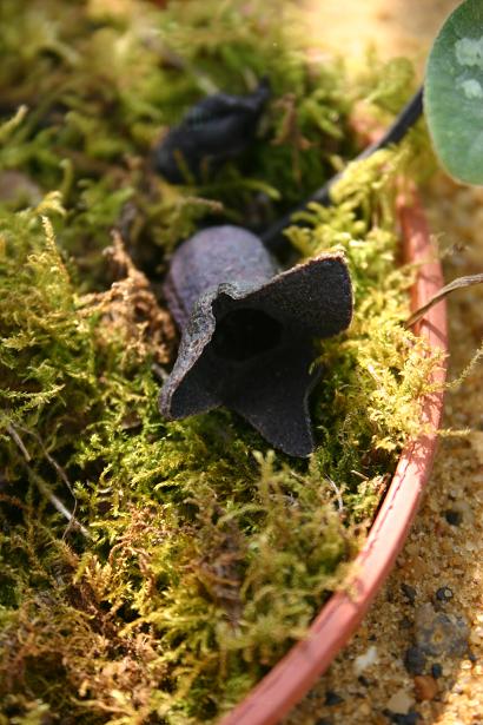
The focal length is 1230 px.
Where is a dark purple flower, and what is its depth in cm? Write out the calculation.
Location: (251, 333)
Edges: (239, 229), (275, 446)
Apparent span = √((275 - 239)² + (446 - 229)²) = 220 px
True span ≈ 3.2 cm
Depth = focal length × true span / apparent span = 1230 × 3.2 / 220 = 17.9 cm
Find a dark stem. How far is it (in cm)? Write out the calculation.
Location: (325, 190)
Edges: (265, 244), (422, 103)
Apparent span = √((422 - 265)² + (244 - 103)²) = 211 px
True span ≈ 3.5 cm
Depth = focal length × true span / apparent span = 1230 × 3.5 / 211 = 20.4 cm
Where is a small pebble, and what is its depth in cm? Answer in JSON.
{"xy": [441, 633], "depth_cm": 17.1}
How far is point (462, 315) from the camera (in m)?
0.210
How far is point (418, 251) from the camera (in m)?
0.198
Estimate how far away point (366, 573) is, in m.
0.159
